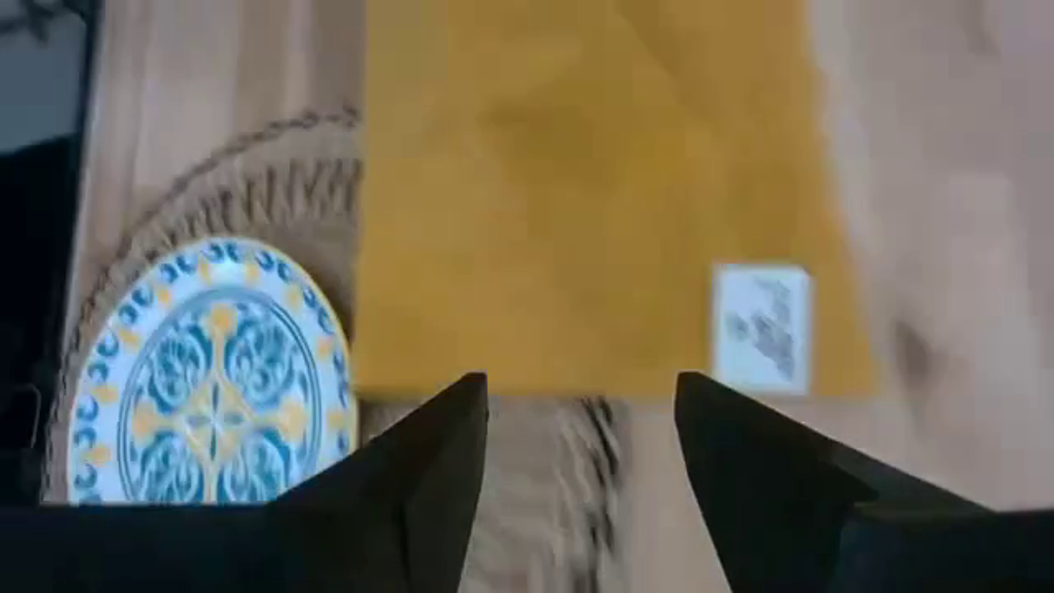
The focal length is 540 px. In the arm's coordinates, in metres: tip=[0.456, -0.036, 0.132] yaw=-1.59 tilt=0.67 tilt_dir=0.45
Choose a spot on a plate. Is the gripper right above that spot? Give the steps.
Plate: pixel (214, 417)
Spot straight below the gripper: (657, 405)
Gap right in the picture ≈ -0.239 m
Gap up in the picture ≈ -0.006 m
Picture right, in the arm's axes = (cos(yaw), sin(yaw)) = (cos(-1.59), sin(-1.59)) = (-0.019, -1.000)
Picture up, in the arm's axes = (-sin(yaw), cos(yaw)) = (1.000, -0.019)
Move = gap right * picture right + gap up * picture up = -0.239 * (-0.019, -1.000) + (-0.006) * (1.000, -0.019) = (-0.001, 0.239) m
Target = tip + move = (0.456, -0.036) + (-0.001, 0.239) = (0.455, 0.203) m
Distance to move = sqrt((-0.001)^2 + 0.239^2) = 0.239 m
Lined up (within 0.02 m)? 0.239 >= 0.02, so no
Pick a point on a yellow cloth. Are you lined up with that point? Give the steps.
Yellow cloth: pixel (598, 162)
Spot straight below the gripper: (657, 405)
Gap right in the picture ≈ -0.021 m
Gap up in the picture ≈ 0.115 m
Picture right, in the arm's axes = (cos(yaw), sin(yaw)) = (cos(-1.59), sin(-1.59)) = (-0.019, -1.000)
Picture up, in the arm's axes = (-sin(yaw), cos(yaw)) = (1.000, -0.019)
Move = gap right * picture right + gap up * picture up = -0.021 * (-0.019, -1.000) + 0.115 * (1.000, -0.019) = (0.115, 0.019) m
Target = tip + move = (0.456, -0.036) + (0.115, 0.019) = (0.571, -0.017) m
Distance to move = sqrt(0.115^2 + 0.019^2) = 0.117 m
Lined up (within 0.02 m)? 0.117 >= 0.02, so no
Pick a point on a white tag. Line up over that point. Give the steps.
White tag: pixel (763, 294)
Spot straight below the gripper: (657, 405)
Gap right in the picture ≈ 0.046 m
Gap up in the picture ≈ 0.045 m
Picture right, in the arm's axes = (cos(yaw), sin(yaw)) = (cos(-1.59), sin(-1.59)) = (-0.019, -1.000)
Picture up, in the arm's axes = (-sin(yaw), cos(yaw)) = (1.000, -0.019)
Move = gap right * picture right + gap up * picture up = 0.046 * (-0.019, -1.000) + 0.045 * (1.000, -0.019) = (0.044, -0.047) m
Target = tip + move = (0.456, -0.036) + (0.044, -0.047) = (0.500, -0.083) m
Distance to move = sqrt(0.044^2 + (-0.047)^2) = 0.064 m
Lined up to begin with (within 0.02 m)? 0.064 >= 0.02, so no
